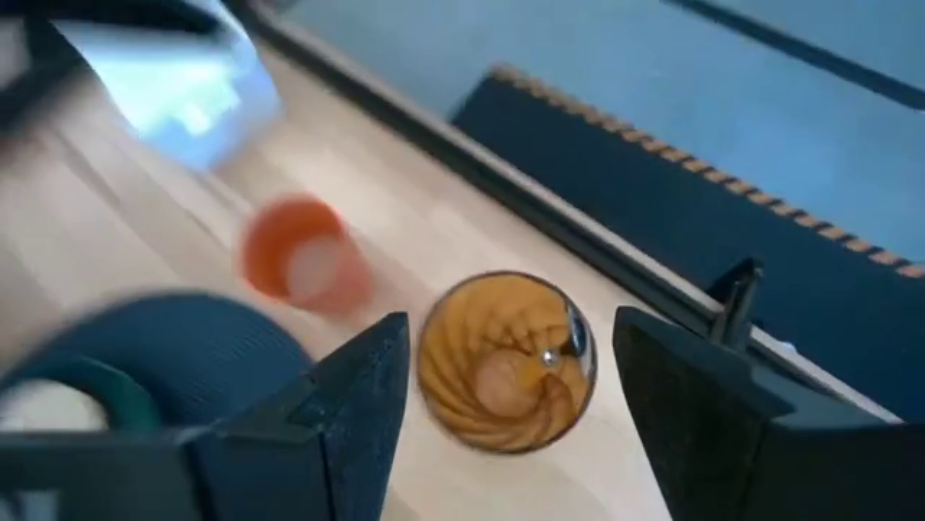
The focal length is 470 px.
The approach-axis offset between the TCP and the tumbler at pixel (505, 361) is 24 cm.
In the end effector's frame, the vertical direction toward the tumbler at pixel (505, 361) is down.
